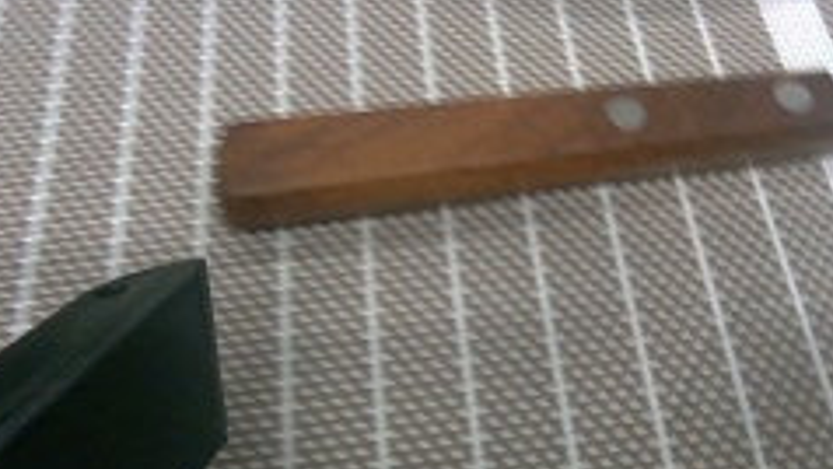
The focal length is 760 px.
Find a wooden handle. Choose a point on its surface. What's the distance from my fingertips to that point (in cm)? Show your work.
Where the fingertips would meet: pixel (586, 317), depth: about 11.4 cm
Wooden handle: pixel (316, 169), depth: about 11.2 cm
Forward = object depth - fingertip depth = 11.2 - 11.4 = -0.2 cm
Right of the fingertips: about -4.0 cm
Down from the fingertips: about -2.2 cm
Straight-line distance = sqrt(forward^2 + right^2 + down^2) = sqrt((-0.2)^2 + (-4.0)^2 + (-2.2)^2) = 4.6 cm
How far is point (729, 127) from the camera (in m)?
0.121
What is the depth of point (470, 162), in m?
0.113
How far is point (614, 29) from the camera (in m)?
0.140
